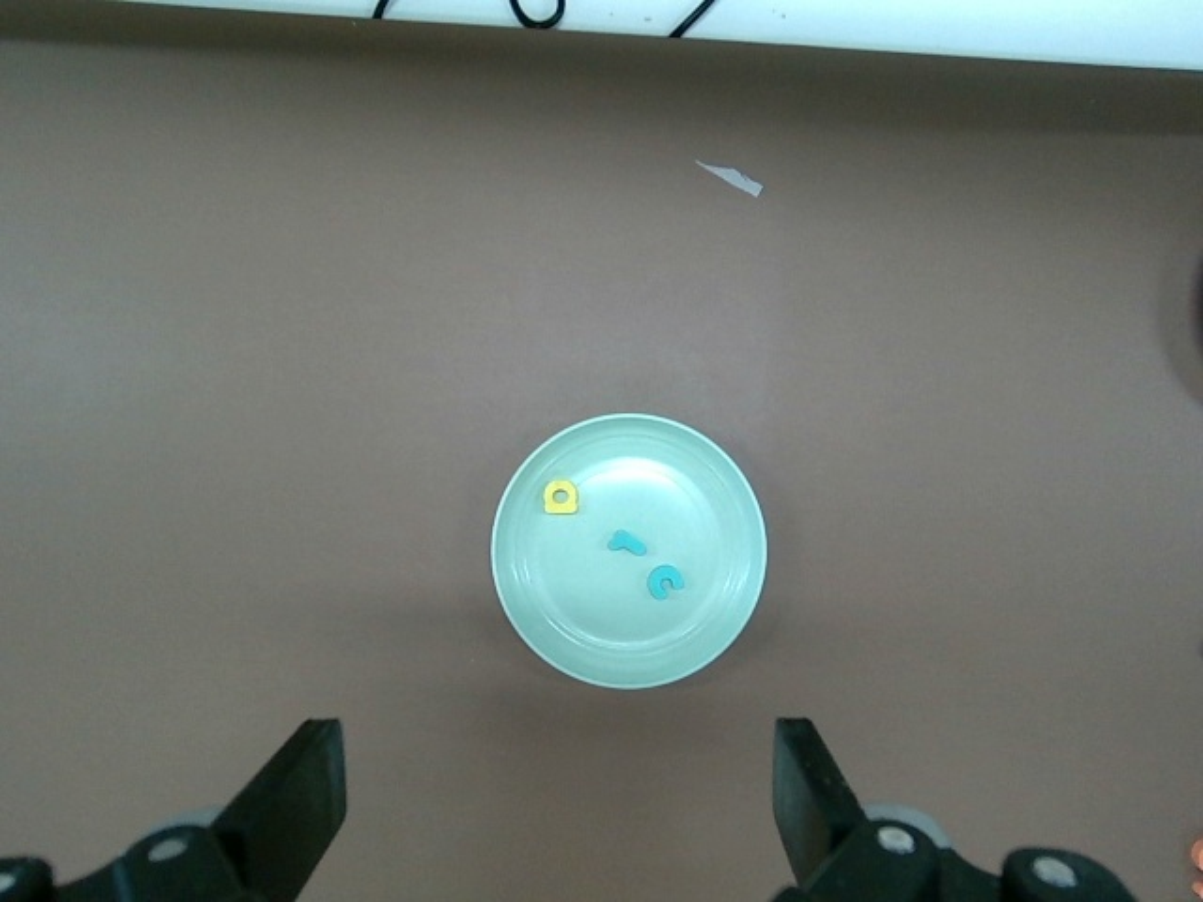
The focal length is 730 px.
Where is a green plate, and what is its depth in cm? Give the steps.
Location: (628, 590)
Edges: (493, 551), (765, 551)
Span in pixels = 765 - 493 = 272 px
Actual span: about 19.6 cm
Depth = focal length * actual span / span in pixels = 730 * 19.6 / 272 = 52.6 cm
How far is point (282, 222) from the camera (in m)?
0.56
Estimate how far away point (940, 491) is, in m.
0.55
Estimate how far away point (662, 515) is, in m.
0.54
